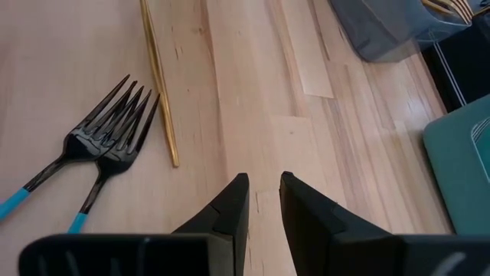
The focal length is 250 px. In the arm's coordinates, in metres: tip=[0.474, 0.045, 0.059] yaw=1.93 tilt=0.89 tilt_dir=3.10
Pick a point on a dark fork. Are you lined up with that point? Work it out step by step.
Dark fork: pixel (115, 162)
Spot straight below the gripper: (215, 206)
Offset right in the picture ~ -0.064 m
Offset up in the picture ~ 0.019 m
Picture right, in the arm's axes = (cos(yaw), sin(yaw)) = (cos(1.93), sin(1.93)) = (-0.352, 0.936)
Picture up, in the arm's axes = (-sin(yaw), cos(yaw)) = (-0.936, -0.352)
Move = offset right * picture right + offset up * picture up = -0.064 * (-0.352, 0.936) + 0.019 * (-0.936, -0.352) = (0.005, -0.067) m
New position = tip + move = (0.474, 0.045) + (0.005, -0.067) = (0.479, -0.022) m
Distance to move = sqrt(0.005**2 + (-0.067)**2) = 0.067 m
Lined up (within 0.02 m)? 0.067 >= 0.02, so no
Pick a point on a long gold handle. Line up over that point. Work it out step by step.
Long gold handle: pixel (151, 45)
Spot straight below the gripper: (215, 206)
Offset right in the picture ~ -0.058 m
Offset up in the picture ~ 0.113 m
Picture right, in the arm's axes = (cos(yaw), sin(yaw)) = (cos(1.93), sin(1.93)) = (-0.352, 0.936)
Picture up, in the arm's axes = (-sin(yaw), cos(yaw)) = (-0.936, -0.352)
Move = offset right * picture right + offset up * picture up = -0.058 * (-0.352, 0.936) + 0.113 * (-0.936, -0.352) = (-0.085, -0.094) m
New position = tip + move = (0.474, 0.045) + (-0.085, -0.094) = (0.389, -0.049) m
Distance to move = sqrt((-0.085)**2 + (-0.094)**2) = 0.127 m
Lined up already (within 0.02 m)? 0.127 >= 0.02, so no
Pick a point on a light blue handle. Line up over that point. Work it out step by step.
Light blue handle: pixel (19, 195)
Spot straight below the gripper: (215, 206)
Offset right in the picture ~ -0.101 m
Offset up in the picture ~ -0.005 m, ignoring height (the point only appears above the landing spot because of the viewpoint)
Picture right, in the arm's axes = (cos(yaw), sin(yaw)) = (cos(1.93), sin(1.93)) = (-0.352, 0.936)
Picture up, in the arm's axes = (-sin(yaw), cos(yaw)) = (-0.936, -0.352)
Move = offset right * picture right + offset up * picture up = -0.101 * (-0.352, 0.936) + (-0.005) * (-0.936, -0.352) = (0.040, -0.093) m
New position = tip + move = (0.474, 0.045) + (0.040, -0.093) = (0.514, -0.048) m
Distance to move = sqrt(0.040**2 + (-0.093)**2) = 0.101 m
Lined up already (within 0.02 m)? 0.101 >= 0.02, so no
